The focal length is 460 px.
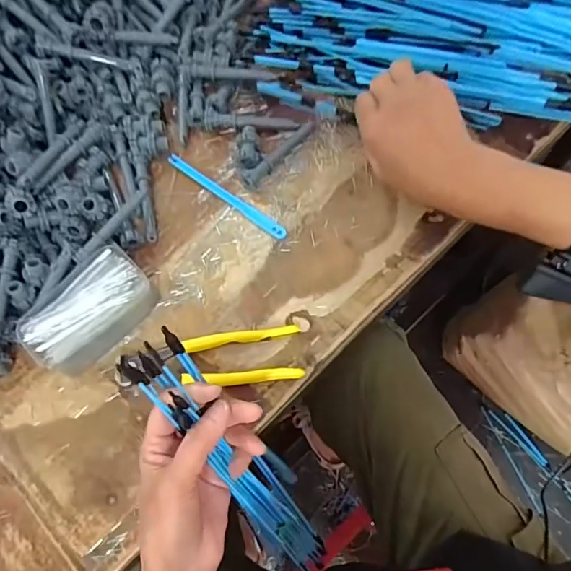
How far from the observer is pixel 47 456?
0.395 meters

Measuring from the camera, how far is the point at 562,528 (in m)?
1.001

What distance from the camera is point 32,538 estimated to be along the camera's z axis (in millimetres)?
368

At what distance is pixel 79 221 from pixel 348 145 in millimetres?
274

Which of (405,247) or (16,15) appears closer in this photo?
(405,247)

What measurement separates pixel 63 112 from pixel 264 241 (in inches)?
9.72

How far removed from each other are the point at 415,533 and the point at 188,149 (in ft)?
1.544

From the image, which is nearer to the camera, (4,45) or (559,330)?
(4,45)

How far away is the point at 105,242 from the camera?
0.446m

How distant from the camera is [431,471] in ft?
1.470

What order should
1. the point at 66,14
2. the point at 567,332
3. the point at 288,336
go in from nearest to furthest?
1. the point at 288,336
2. the point at 66,14
3. the point at 567,332

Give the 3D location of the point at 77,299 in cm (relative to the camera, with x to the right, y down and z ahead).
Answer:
(-18.8, 1.8, 42.6)

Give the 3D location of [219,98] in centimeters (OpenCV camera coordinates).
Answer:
(-6.7, -18.1, 51.3)

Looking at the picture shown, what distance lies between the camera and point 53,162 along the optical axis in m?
0.478

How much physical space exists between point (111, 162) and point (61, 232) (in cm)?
9.2

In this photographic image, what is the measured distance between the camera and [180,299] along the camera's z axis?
44.2 centimetres

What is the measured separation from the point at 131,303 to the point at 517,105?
41.4 cm

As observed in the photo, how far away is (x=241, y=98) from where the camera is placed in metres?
0.537

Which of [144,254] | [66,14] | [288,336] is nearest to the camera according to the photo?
[288,336]

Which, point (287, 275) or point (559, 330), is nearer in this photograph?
point (287, 275)

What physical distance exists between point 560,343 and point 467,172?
420mm

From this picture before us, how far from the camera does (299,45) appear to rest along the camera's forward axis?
1.718 feet

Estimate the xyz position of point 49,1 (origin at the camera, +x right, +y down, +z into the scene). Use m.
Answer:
(-0.233, -0.270, 0.518)
